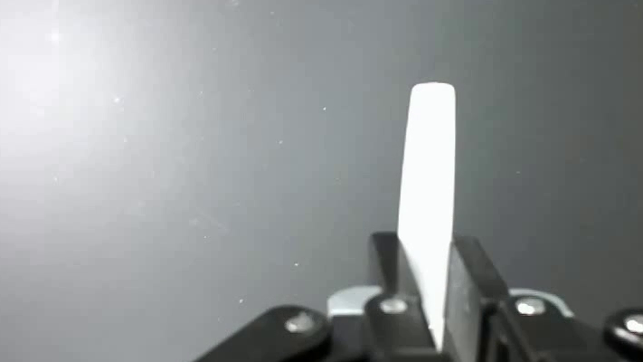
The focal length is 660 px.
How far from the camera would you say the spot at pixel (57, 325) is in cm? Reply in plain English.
36.5 centimeters or so.
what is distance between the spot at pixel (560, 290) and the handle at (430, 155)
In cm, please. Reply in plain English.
Roughly 25.8 centimeters in a straight line.
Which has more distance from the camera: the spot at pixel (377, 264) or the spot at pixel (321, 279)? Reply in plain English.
The spot at pixel (321, 279) is the farther one.
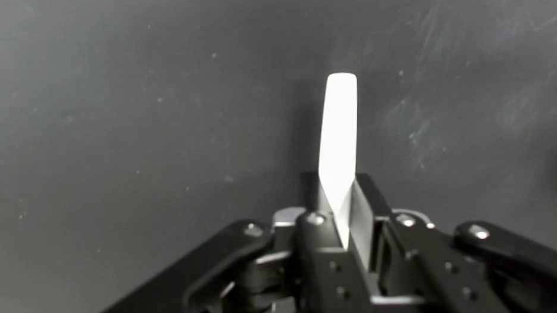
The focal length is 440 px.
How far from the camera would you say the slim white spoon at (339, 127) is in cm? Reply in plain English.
16.0 centimeters or so.
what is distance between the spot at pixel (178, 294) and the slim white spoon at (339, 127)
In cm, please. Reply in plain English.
Roughly 8.9 centimeters in a straight line.
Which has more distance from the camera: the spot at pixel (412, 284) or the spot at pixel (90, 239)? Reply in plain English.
The spot at pixel (90, 239) is the farther one.
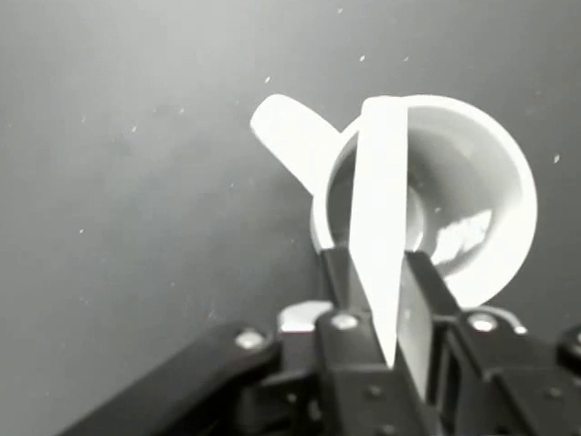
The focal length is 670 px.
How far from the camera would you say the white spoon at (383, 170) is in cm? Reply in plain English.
16.1 centimeters or so.
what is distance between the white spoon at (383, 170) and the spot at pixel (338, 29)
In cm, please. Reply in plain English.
Roughly 24.8 centimeters in a straight line.
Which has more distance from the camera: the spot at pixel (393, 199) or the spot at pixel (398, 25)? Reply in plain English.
The spot at pixel (398, 25) is the farther one.
